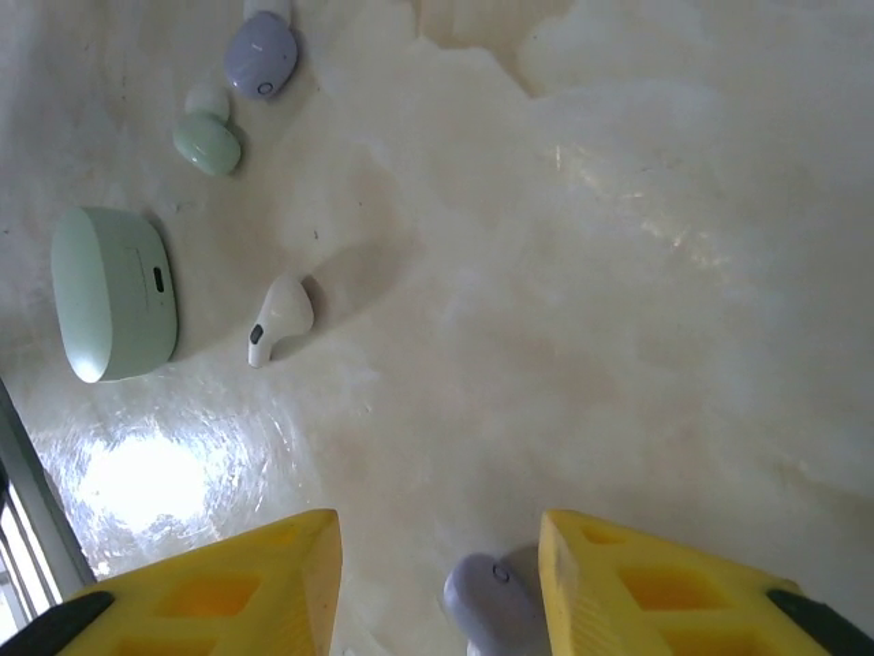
> Approaching the white earbud located at (280, 319) to sweep it apart from the lavender earbud located at (485, 602): come at it from the left or right, in camera terms?
right
> Suppose a gust pushed the lavender earbud located at (485, 602) leftward in the camera's view. Would that bring it nearer to the mint earbud located at (208, 142) side to side?
yes
> Which way should the camera turn, right or left, for the mint earbud located at (208, 142) to still be visible after whatever is at the centre of the current view has left the frame?
left
> If the white earbud located at (280, 319) were pushed farther away from the gripper in the camera view, which side of the gripper would it end up on, right or left?
left
